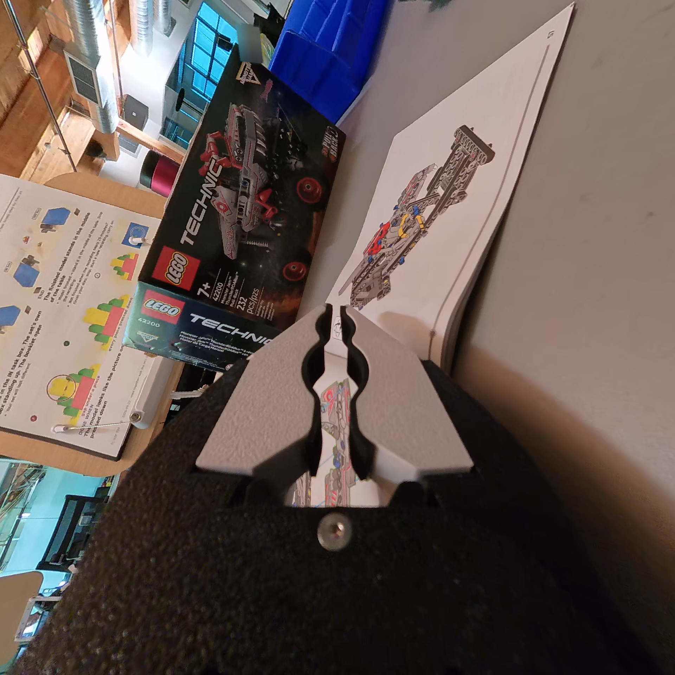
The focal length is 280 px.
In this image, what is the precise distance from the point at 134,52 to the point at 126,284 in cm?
757.6

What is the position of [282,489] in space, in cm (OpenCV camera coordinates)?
(-1.4, 3.9, 7.3)

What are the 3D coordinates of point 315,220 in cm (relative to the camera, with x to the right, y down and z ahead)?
(-2.5, -13.2, 32.2)

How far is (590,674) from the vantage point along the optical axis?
0.037m

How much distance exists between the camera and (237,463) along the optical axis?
65 mm

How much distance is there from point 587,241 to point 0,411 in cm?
51.7

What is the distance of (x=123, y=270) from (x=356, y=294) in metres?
0.321

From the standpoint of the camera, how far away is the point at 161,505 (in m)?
0.057

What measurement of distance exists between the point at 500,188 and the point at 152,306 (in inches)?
10.63

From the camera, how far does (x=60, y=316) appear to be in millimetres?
333

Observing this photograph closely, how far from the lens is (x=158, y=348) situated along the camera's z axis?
0.935ft

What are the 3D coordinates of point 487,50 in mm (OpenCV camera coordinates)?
(94, -179, 177)

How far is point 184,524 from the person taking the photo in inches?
2.13

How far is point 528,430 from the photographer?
96 mm

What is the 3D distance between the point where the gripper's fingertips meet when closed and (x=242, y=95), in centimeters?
27.9

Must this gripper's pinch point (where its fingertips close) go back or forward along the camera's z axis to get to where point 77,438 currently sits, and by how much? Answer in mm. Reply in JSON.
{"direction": "forward", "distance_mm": 161}

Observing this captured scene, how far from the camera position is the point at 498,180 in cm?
13.8

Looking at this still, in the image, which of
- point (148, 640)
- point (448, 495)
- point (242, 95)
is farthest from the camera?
point (242, 95)

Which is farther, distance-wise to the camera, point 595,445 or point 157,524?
point 595,445

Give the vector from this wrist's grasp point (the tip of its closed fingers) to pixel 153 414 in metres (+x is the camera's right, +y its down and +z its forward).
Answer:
(-0.211, 0.103, 0.173)

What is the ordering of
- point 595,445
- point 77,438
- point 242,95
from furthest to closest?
point 77,438 > point 242,95 > point 595,445

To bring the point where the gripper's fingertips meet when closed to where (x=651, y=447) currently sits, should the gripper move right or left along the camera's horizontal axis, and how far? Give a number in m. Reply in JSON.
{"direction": "right", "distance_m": 0.080}

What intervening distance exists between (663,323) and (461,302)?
60 millimetres

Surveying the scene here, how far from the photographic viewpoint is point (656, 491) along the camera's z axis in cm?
7.0

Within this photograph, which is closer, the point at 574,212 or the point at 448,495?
the point at 448,495

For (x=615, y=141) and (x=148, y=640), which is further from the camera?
(x=615, y=141)

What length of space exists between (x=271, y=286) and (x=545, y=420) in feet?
0.825
